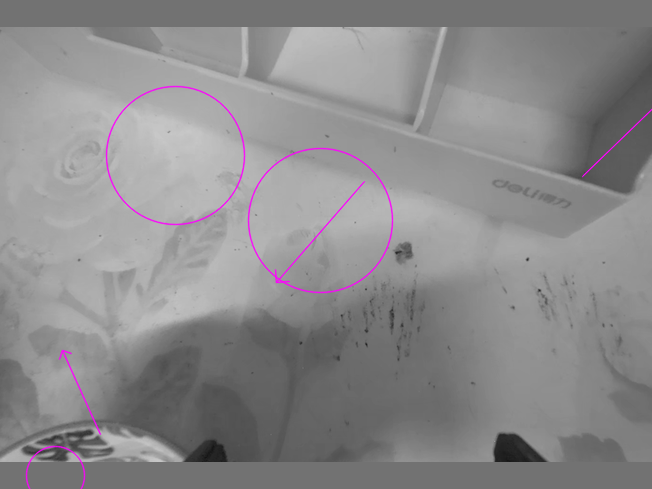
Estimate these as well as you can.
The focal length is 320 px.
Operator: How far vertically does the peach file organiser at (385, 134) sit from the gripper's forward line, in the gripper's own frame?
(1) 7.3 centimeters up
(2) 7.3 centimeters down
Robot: 1
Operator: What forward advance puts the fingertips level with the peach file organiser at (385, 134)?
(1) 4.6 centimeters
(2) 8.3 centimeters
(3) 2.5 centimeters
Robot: 2
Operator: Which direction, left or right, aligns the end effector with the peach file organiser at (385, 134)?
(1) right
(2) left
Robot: 1
